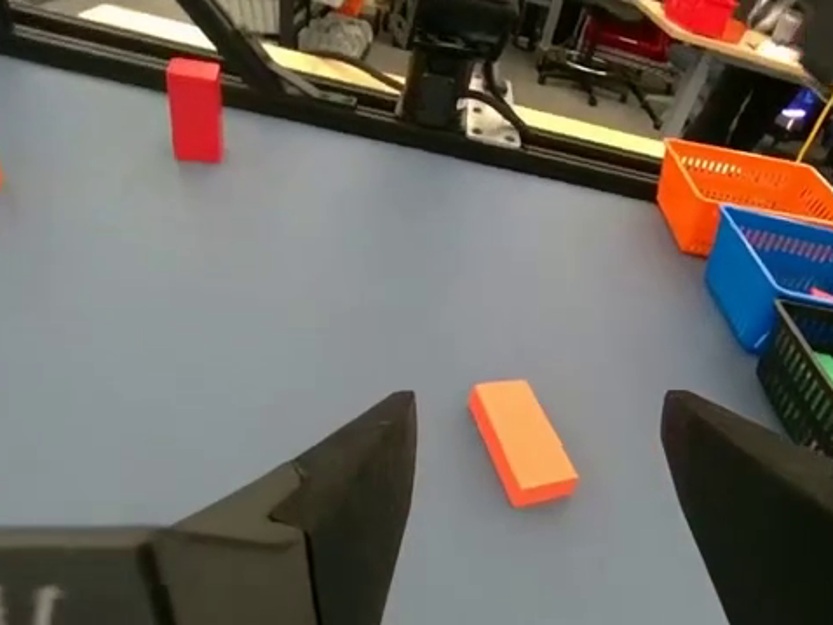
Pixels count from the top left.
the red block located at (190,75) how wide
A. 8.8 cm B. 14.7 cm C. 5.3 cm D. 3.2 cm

D

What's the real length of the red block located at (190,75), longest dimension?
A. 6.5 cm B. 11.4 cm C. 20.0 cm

A

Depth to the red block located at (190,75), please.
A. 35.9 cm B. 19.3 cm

A

